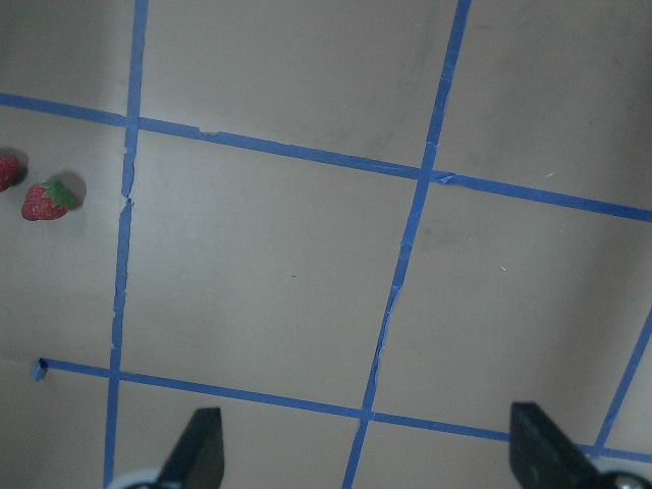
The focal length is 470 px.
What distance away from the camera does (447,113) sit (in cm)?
37.8

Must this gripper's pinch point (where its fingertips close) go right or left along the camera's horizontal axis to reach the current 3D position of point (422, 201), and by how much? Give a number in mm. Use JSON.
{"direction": "right", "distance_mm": 67}

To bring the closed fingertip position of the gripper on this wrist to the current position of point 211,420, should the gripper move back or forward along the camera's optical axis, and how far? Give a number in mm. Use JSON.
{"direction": "back", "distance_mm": 25}

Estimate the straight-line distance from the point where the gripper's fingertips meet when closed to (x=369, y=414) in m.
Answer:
0.317

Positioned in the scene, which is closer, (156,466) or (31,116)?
(31,116)

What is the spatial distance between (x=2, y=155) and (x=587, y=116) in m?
0.473

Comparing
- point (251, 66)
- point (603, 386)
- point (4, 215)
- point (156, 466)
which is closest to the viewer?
point (251, 66)

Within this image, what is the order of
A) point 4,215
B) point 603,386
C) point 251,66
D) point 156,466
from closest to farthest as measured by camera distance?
point 251,66 → point 4,215 → point 603,386 → point 156,466

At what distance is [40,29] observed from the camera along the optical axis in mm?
362

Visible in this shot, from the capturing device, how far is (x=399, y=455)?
472 mm

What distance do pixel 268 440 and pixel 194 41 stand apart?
0.368m

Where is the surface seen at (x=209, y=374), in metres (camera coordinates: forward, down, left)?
(0.447, 0.121, 0.112)

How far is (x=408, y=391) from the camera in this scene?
1.479 ft

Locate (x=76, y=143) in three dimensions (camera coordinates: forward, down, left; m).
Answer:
(0.386, -0.084, 0.205)

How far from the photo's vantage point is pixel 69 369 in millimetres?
446

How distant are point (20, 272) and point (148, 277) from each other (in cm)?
11.4

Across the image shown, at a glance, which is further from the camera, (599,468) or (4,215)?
(599,468)

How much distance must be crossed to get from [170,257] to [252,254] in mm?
72

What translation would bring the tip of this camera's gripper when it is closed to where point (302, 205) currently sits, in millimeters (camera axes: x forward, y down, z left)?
(240, -92, 34)

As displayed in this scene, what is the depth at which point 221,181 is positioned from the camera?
0.395 metres

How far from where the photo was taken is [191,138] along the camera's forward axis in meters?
0.385

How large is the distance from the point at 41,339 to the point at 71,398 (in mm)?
66

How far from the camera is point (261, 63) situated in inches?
14.51

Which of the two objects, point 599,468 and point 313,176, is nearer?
point 313,176

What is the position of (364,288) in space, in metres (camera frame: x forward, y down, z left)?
(0.421, 0.038, -0.033)

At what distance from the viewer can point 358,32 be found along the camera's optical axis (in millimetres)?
362

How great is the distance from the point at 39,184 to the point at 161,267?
4.50 inches
